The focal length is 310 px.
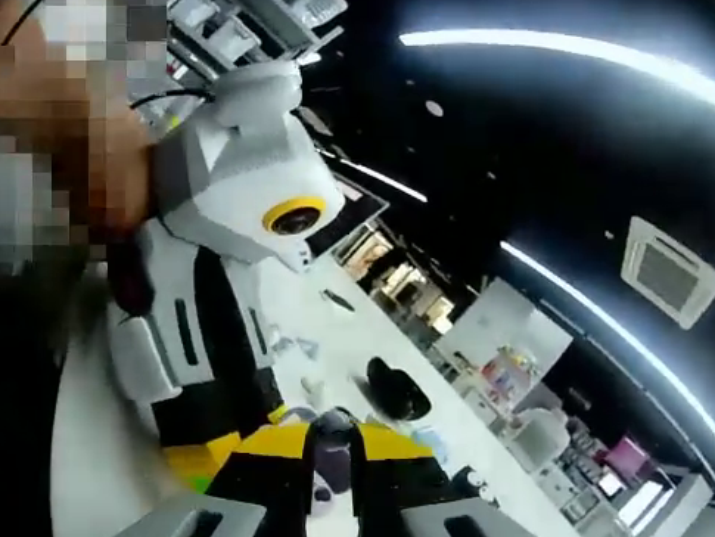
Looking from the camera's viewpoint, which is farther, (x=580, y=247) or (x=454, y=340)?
(x=454, y=340)

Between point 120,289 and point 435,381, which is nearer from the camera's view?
point 120,289

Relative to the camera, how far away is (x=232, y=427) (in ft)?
0.347

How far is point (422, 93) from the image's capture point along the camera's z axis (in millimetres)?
2953

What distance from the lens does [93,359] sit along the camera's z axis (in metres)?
0.104

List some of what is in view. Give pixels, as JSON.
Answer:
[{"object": "small pale lilac earbud", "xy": [322, 496]}]

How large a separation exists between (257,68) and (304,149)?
0.135ft

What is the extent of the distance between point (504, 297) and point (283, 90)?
220.61 inches

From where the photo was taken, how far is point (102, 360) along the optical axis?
10.8cm

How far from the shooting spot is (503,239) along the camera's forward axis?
427.3 centimetres

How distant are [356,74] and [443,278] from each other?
12.505ft

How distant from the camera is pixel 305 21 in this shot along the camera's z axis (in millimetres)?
1695

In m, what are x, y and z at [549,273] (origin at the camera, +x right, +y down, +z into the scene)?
(2.627, 0.052, 3.681)

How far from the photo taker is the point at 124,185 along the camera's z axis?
3.49 inches

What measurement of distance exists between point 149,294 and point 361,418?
0.864 ft

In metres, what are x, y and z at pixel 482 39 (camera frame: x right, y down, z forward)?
(0.904, -1.605, 1.611)

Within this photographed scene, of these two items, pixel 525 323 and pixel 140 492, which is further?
pixel 525 323

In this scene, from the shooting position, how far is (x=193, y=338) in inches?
4.10
